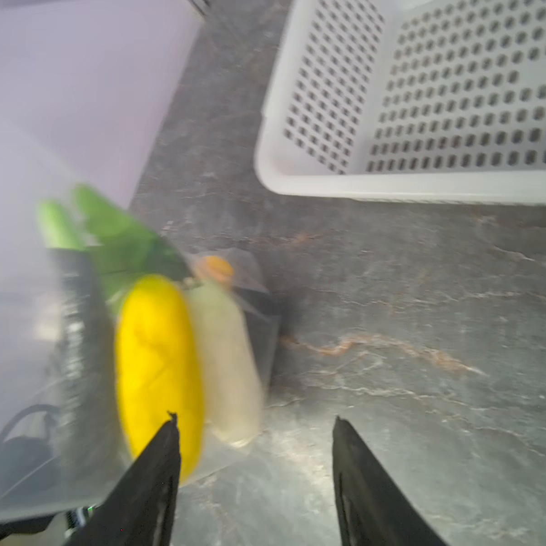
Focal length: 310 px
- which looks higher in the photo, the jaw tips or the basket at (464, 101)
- the basket at (464, 101)
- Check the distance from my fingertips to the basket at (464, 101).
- 0.29 m
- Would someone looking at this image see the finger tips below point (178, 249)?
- yes
